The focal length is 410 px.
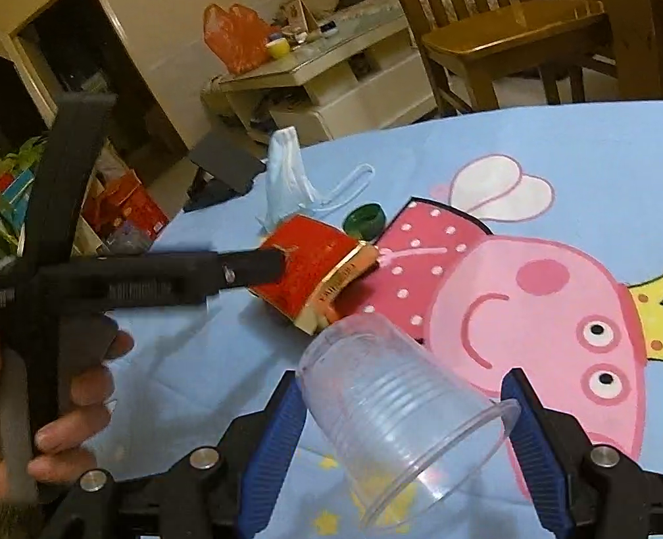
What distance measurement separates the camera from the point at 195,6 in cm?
274.3

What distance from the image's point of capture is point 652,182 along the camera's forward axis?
0.19 metres

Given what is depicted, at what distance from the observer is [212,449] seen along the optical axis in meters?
0.08

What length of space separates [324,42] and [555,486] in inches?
62.27

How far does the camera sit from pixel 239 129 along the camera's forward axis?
283.4 centimetres

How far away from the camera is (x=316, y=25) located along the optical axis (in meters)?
1.75

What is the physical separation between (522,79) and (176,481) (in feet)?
5.74

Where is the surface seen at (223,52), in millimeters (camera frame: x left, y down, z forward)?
(580, -1075, 1778)

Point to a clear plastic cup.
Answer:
[396, 418]

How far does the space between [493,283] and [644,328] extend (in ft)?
0.28

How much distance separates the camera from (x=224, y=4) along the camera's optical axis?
2.84 meters

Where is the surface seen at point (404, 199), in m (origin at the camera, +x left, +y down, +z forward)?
(-0.055, -0.053, 0.302)

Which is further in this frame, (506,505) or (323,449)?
(323,449)

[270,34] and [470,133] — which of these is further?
[270,34]

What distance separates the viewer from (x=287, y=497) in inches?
6.79

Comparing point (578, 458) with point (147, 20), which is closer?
point (578, 458)

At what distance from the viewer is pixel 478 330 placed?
18.9 centimetres

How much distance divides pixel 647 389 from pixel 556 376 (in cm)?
4.2
